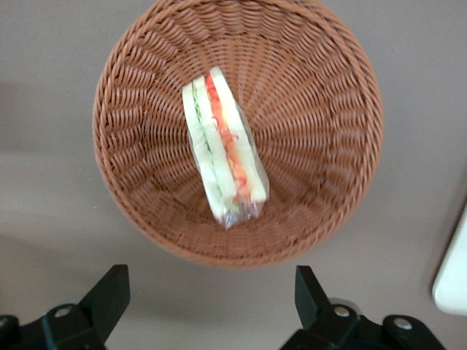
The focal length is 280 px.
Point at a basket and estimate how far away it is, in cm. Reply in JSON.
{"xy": [320, 95], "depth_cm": 31.2}
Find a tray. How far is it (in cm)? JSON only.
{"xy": [454, 281], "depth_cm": 39.7}
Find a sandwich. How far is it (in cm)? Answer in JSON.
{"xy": [222, 146], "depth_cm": 24.7}
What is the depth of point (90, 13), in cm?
30.0
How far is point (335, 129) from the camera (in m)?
0.320
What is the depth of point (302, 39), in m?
0.280
